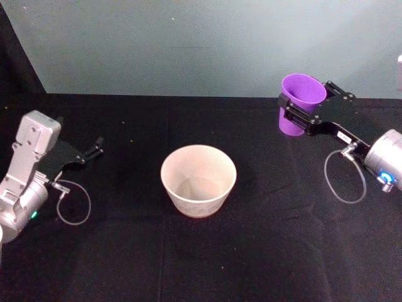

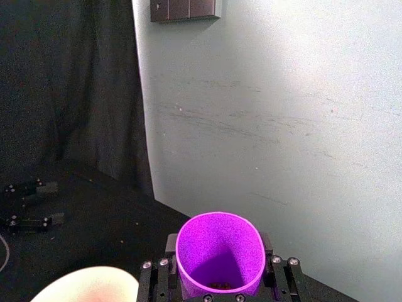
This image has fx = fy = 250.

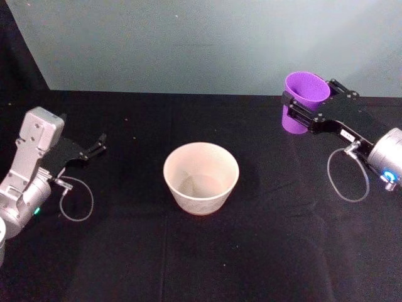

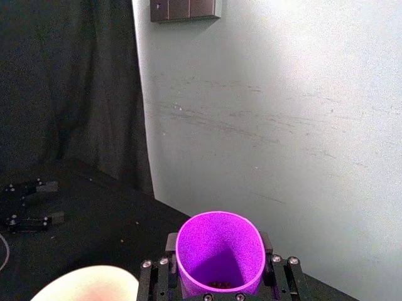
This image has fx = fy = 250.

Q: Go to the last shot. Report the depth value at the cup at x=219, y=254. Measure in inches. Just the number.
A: 6.5
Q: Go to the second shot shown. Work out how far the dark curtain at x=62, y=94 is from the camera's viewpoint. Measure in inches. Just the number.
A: 32.2
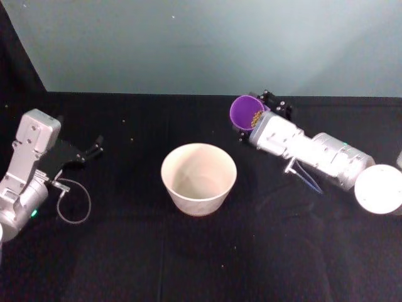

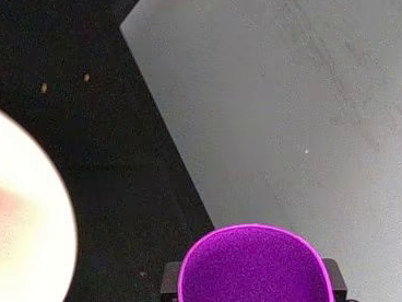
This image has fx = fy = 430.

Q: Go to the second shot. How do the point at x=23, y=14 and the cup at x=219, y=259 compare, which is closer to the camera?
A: cup at x=219, y=259
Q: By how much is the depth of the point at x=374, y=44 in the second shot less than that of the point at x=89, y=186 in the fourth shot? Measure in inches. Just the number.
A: 6.7
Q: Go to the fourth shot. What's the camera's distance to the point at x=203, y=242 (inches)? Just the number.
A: 6.4
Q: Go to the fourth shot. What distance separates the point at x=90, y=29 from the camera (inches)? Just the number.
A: 32.3
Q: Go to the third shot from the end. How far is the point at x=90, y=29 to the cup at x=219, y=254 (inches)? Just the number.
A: 35.2
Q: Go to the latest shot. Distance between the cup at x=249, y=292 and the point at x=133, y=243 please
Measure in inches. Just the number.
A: 8.3
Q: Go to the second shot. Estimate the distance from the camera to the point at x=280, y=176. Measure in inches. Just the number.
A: 28.9
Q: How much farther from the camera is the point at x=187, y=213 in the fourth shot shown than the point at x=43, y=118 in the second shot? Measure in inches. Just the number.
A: 9.1
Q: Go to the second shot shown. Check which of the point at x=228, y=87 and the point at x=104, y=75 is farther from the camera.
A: point at x=104, y=75
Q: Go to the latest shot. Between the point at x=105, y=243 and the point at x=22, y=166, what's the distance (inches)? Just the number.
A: 5.2
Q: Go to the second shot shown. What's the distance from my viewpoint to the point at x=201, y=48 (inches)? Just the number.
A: 31.0
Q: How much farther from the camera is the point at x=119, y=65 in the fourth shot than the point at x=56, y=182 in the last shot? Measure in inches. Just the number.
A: 26.0
